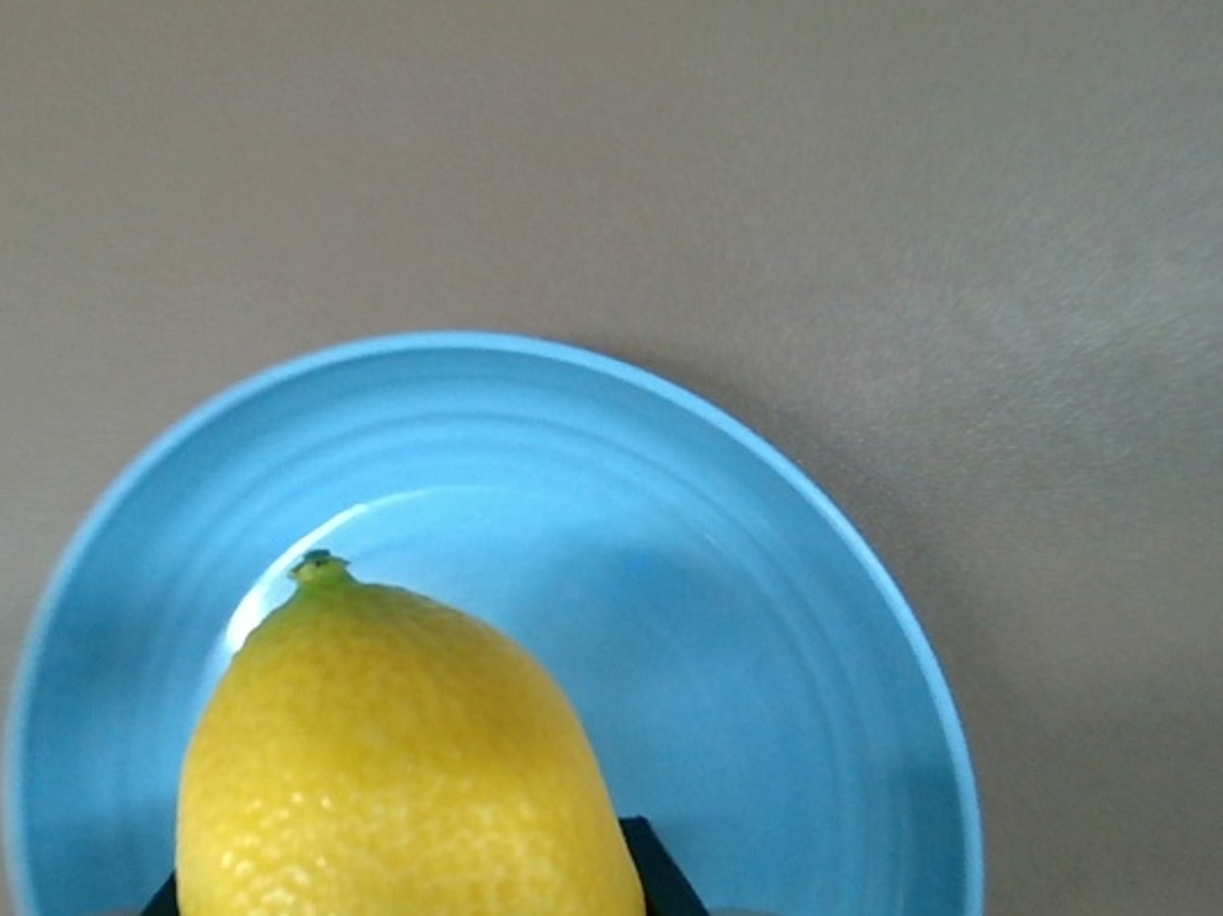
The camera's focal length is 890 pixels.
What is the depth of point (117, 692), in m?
0.20
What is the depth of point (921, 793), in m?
0.16
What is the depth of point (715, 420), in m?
0.16
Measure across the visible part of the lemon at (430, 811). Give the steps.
Actual span: about 6.4 cm
Edge pixels: (179, 811), (614, 811)
Span in the image = 614 - 179 = 435 px
